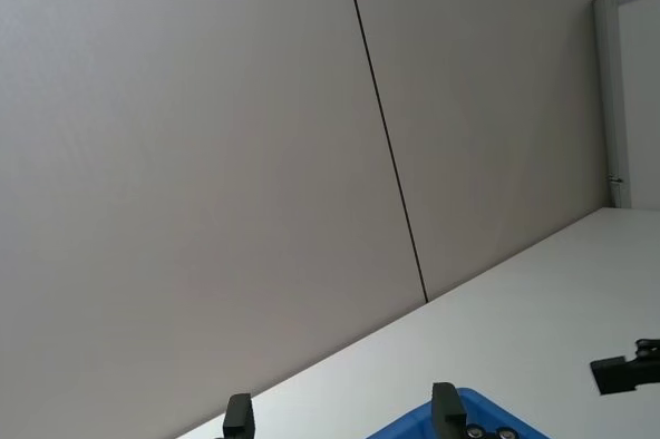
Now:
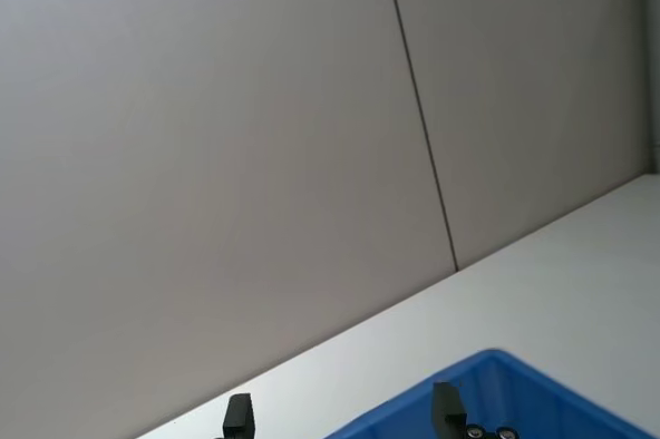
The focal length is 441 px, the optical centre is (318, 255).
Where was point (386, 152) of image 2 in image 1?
[356, 183]
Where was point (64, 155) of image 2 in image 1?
[20, 182]
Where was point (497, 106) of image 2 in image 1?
[465, 140]
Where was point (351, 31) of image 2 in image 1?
[323, 65]
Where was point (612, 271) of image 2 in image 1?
[576, 304]
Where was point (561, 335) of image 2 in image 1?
[529, 370]
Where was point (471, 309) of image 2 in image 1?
[440, 341]
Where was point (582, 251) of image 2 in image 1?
[547, 283]
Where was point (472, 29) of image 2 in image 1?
[440, 66]
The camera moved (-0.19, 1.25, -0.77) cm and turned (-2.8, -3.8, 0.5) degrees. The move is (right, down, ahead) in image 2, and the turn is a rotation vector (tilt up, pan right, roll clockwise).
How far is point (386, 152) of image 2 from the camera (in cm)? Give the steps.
In image 1: (356, 183)
Lens distortion: small
With the camera's turn undone = (356, 183) rotated by (2.8, 3.8, -0.5) degrees = (385, 160)
Disparity in y = 160 - 152 = 8 px, too small to triangulate
Estimated depth ≈ 57.8 cm
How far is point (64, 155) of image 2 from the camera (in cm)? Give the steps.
In image 1: (20, 182)
Lens distortion: small
With the camera's turn undone = (20, 182) rotated by (2.8, 3.8, -0.5) degrees = (58, 166)
Disparity in y = 166 - 155 = 11 px
Pixels from centre = 166 - 255 = -89 px
Depth = (focal length * move down - pixels from centre * move ahead) / disparity = (441 * 1.25 - (-89) * (-0.77)) / 11 = (551.25 - 68.53) / 11 = 482.72 / 11 = 43.9 cm
